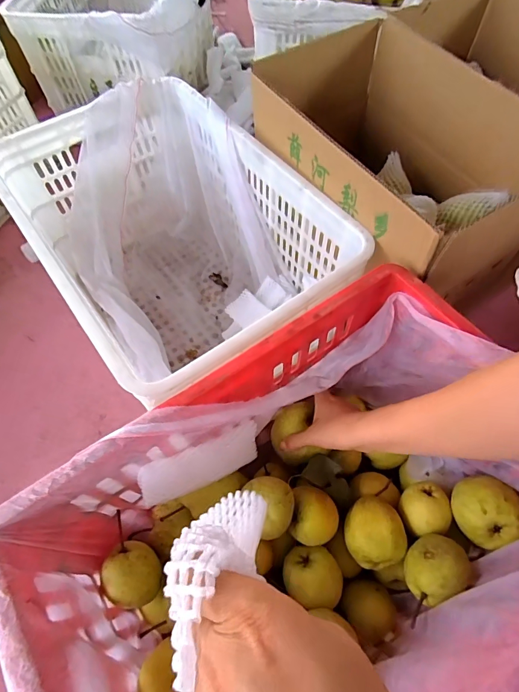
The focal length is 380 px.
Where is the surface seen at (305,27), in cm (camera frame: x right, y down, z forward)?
(9.8, -67.0, 84.3)

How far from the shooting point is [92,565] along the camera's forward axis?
42.9cm

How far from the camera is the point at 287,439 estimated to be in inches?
19.71

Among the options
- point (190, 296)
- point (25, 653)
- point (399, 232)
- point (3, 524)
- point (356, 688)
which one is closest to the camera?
point (356, 688)

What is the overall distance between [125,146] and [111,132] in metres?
0.031

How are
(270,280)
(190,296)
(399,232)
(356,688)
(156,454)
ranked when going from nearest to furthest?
(356,688), (156,454), (399,232), (270,280), (190,296)

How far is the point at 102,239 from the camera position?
0.727 m

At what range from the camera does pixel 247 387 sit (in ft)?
1.365

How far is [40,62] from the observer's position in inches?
35.72

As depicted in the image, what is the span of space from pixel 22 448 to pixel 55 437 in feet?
0.180

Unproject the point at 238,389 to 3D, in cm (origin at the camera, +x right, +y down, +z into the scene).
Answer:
(-2.2, 4.8, 40.4)

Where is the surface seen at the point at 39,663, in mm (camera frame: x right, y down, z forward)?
(-161, 234, 268)

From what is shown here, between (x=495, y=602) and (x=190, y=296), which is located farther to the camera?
(x=190, y=296)

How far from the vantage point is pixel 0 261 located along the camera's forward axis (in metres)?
0.853

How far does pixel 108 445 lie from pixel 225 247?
571 millimetres

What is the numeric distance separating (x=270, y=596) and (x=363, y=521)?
34.8 centimetres

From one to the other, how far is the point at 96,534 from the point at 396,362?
0.415 metres

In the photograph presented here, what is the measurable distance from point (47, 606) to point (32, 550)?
0.172 ft

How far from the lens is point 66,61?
894 millimetres

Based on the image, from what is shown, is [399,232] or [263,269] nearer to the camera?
[399,232]

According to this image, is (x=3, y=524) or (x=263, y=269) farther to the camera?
(x=263, y=269)

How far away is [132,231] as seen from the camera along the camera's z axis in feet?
2.777

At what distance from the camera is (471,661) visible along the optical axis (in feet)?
0.899
